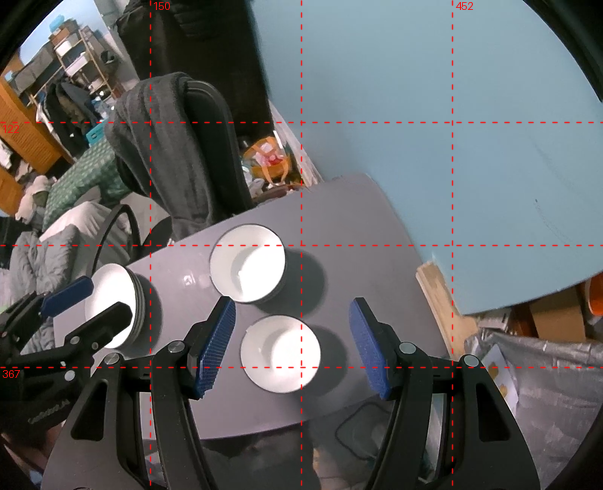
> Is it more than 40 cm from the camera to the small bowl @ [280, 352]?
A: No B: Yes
A
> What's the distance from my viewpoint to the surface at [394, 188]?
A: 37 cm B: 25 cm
A
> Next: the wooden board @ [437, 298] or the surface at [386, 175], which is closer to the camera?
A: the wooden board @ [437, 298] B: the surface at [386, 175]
A
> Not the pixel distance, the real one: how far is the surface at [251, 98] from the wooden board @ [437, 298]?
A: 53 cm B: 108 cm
B
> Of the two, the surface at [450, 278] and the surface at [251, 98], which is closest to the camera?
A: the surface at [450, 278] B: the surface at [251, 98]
A
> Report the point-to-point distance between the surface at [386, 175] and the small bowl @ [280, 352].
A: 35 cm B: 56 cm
A
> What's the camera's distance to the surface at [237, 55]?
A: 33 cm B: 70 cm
B
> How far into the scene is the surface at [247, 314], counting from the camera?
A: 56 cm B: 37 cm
B
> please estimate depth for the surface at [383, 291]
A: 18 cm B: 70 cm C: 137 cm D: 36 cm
D
